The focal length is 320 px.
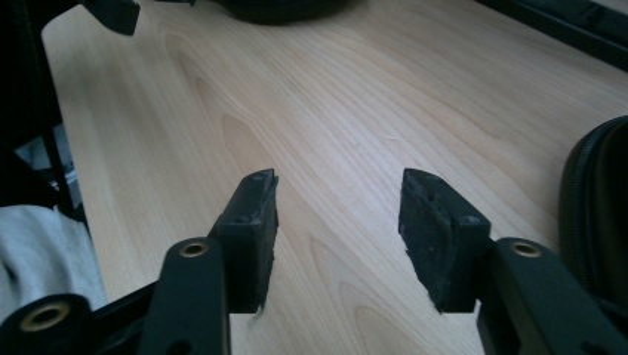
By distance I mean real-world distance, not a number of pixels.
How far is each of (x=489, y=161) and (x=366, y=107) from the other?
88 mm

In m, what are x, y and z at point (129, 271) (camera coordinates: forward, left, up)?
(0.209, 0.120, -0.062)

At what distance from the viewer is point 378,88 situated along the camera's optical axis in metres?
0.236

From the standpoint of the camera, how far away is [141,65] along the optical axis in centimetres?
31.6

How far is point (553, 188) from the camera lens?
17.5cm

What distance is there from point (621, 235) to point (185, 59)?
12.96 inches

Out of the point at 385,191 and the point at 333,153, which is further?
the point at 333,153

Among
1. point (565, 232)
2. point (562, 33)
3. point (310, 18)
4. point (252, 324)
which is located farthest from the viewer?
point (310, 18)

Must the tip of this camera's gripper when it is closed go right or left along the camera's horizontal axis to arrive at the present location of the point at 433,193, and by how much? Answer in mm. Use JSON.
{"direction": "right", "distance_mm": 22}

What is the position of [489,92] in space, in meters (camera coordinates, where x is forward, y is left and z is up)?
(0.213, -0.117, 0.057)

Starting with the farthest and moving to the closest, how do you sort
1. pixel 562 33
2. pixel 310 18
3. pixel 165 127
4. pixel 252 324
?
pixel 310 18 > pixel 165 127 > pixel 562 33 > pixel 252 324

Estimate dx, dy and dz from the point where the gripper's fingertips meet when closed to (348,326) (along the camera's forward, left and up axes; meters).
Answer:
(0.053, -0.009, -0.070)

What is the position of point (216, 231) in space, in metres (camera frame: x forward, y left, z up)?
(0.075, 0.022, -0.013)

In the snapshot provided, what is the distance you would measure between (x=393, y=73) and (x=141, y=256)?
0.718 feet

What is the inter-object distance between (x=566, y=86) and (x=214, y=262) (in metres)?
0.240

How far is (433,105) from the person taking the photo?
21.8cm

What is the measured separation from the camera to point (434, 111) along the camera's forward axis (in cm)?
21.6

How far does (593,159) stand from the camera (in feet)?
0.475

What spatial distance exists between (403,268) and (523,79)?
5.97 inches

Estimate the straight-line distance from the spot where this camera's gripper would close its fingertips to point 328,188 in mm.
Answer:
93

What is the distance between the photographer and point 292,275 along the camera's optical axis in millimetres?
184

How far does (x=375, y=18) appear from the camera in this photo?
0.897ft

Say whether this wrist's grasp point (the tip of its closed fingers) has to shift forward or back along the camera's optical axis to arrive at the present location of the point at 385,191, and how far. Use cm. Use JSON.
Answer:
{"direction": "forward", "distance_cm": 8.4}

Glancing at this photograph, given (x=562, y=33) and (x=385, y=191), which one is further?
(x=562, y=33)

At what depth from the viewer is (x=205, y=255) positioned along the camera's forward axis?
69 millimetres

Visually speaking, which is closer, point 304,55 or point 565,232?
point 565,232

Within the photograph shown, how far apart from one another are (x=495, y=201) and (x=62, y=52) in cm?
45.4
